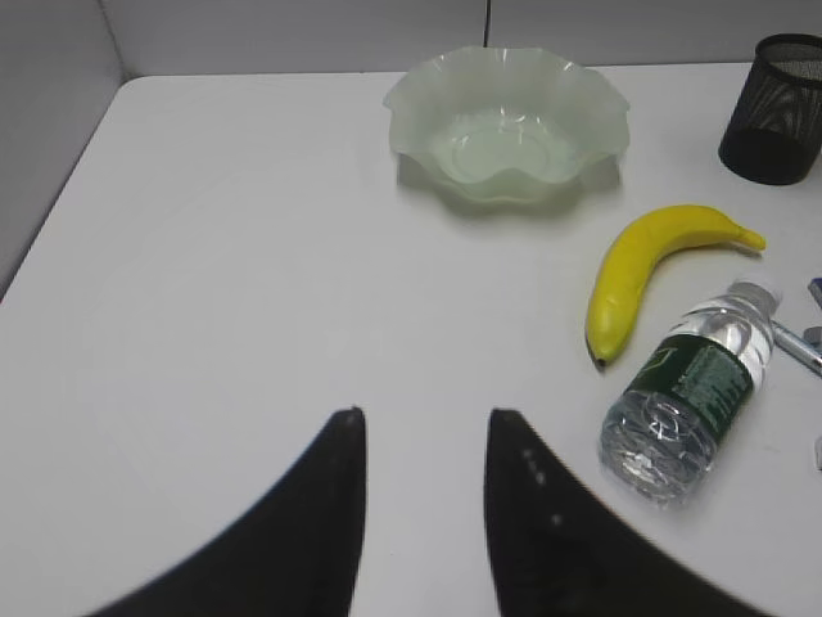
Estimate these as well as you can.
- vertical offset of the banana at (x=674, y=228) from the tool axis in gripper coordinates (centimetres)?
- 6.1 cm down
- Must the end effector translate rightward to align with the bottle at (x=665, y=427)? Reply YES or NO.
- YES
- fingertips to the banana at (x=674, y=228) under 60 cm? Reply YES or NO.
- YES
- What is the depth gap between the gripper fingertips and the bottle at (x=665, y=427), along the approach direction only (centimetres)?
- 19.3 cm
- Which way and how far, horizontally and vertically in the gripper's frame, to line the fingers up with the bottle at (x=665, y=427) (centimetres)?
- 13.4 cm right; 12.3 cm down
